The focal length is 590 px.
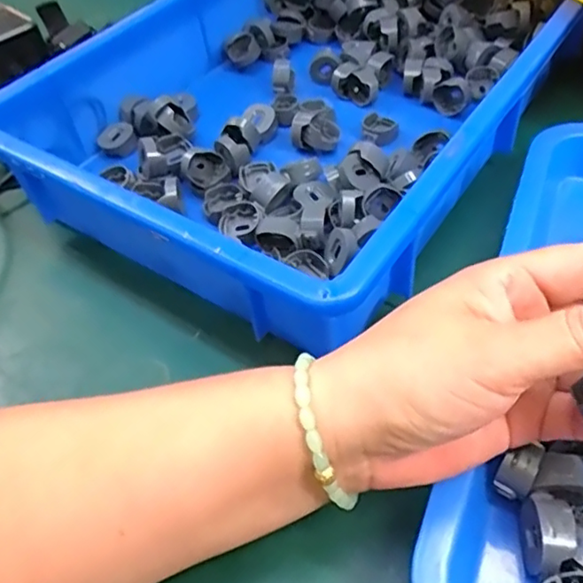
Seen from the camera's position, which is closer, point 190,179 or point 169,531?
point 169,531

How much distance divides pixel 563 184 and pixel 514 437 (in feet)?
0.742

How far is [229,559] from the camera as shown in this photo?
25.9 centimetres

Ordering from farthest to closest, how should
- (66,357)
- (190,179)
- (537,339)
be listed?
1. (190,179)
2. (66,357)
3. (537,339)

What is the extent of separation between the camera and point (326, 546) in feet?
0.857

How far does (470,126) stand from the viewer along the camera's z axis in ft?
1.051

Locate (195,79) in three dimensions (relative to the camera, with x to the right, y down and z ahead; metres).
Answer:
(-0.086, -0.189, 0.514)

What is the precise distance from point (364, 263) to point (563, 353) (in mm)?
96

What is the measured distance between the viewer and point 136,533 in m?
0.219

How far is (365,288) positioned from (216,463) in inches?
3.88

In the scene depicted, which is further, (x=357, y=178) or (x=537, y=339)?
(x=357, y=178)

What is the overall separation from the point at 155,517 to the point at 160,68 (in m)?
0.379

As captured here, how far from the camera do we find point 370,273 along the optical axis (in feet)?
0.863

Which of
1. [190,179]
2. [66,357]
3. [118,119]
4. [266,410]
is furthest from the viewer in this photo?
[118,119]

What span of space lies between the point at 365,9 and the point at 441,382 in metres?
0.408

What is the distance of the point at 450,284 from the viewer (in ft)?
0.754

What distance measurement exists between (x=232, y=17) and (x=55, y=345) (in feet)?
1.089

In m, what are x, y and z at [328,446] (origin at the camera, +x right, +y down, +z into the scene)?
(0.013, 0.055, 0.214)

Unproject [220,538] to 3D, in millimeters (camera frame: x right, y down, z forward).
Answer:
(-27, 95, 235)

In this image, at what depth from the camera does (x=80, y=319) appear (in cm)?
36.9

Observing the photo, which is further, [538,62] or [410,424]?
[538,62]

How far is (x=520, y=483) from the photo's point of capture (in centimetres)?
25.1

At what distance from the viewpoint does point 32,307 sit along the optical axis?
0.371 m
